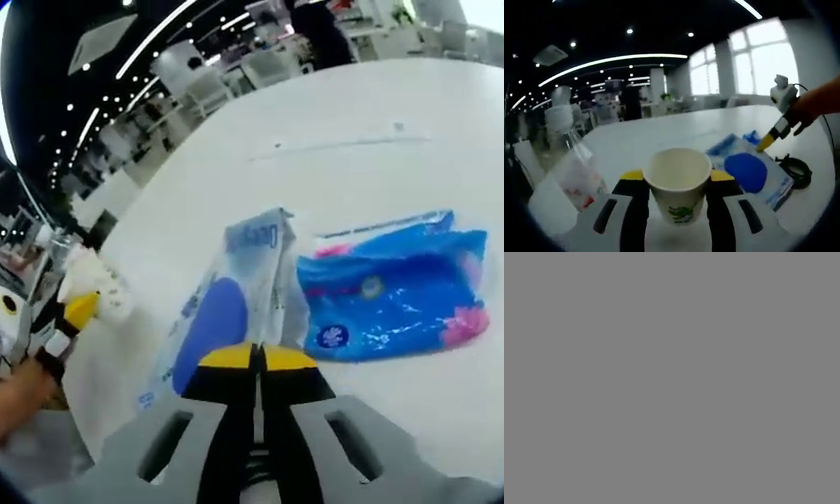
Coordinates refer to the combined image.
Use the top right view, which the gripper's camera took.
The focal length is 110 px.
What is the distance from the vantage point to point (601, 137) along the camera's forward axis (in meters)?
0.512

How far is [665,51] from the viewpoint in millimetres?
3916

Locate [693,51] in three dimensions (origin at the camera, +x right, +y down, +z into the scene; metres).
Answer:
(0.706, -3.001, 3.899)

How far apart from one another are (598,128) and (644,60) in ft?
16.158

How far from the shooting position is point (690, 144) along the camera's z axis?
38.7 cm

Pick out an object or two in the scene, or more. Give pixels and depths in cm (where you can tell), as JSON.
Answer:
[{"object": "black ring", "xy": [795, 169]}, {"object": "white paper cup", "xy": [677, 189]}, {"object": "clear plastic bottle", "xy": [575, 168]}, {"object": "white table", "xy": [661, 134], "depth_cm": 52.3}]

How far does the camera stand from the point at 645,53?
3.587 meters

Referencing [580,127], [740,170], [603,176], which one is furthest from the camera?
[580,127]

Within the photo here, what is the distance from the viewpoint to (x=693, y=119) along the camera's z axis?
78.7 cm

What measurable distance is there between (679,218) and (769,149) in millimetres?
345

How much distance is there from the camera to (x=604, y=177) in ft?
0.689

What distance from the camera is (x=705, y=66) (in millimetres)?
3497

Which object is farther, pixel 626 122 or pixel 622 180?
pixel 626 122

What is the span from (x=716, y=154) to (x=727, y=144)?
0.039 m

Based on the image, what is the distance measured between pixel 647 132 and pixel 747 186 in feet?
1.669

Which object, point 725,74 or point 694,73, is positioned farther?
point 694,73

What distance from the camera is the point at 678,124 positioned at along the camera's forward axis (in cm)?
67.5

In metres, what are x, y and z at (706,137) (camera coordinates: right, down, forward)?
(0.123, 0.056, 0.435)
